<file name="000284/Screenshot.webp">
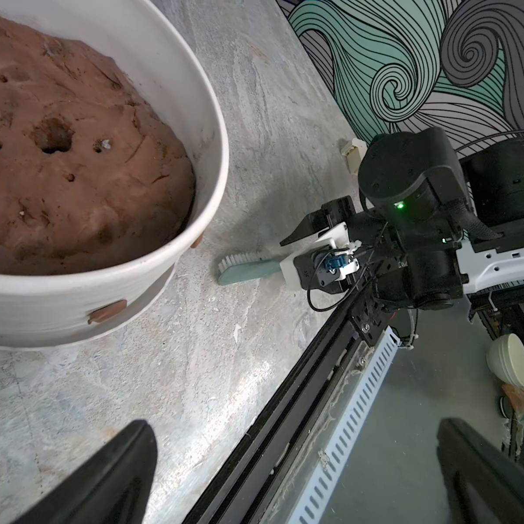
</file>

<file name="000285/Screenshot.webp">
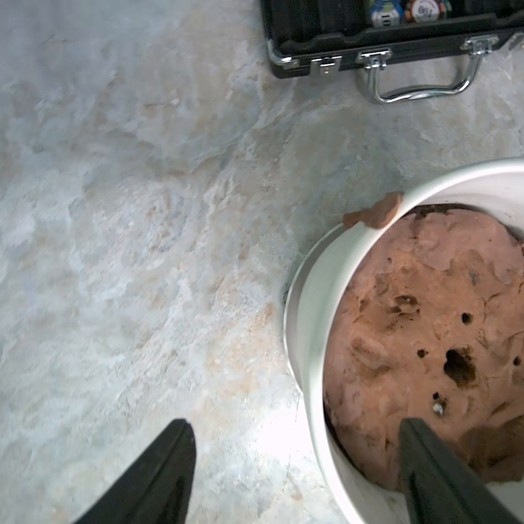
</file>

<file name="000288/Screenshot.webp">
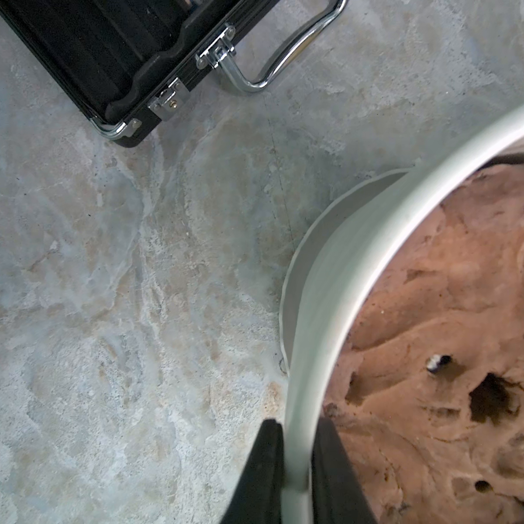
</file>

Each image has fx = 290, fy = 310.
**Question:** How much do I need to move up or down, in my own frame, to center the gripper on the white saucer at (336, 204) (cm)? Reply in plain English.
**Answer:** In the eye-in-hand camera, the up/down gap between the gripper's aim and the white saucer at (336, 204) is 2.2 cm up.

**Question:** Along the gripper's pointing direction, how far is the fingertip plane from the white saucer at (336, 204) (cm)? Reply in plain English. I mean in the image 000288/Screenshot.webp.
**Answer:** The approach-axis offset between the TCP and the white saucer at (336, 204) is 16.8 cm.

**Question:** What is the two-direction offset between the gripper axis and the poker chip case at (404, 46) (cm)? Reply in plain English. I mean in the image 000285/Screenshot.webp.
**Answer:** In the wrist camera view, aligning the jaws with the poker chip case at (404, 46) takes a move of 10.0 cm right and 13.6 cm up.

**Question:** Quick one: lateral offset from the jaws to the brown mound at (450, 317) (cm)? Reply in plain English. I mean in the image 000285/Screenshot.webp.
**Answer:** Taken left-right from the claw, the brown mound at (450, 317) is located 10.0 cm right.

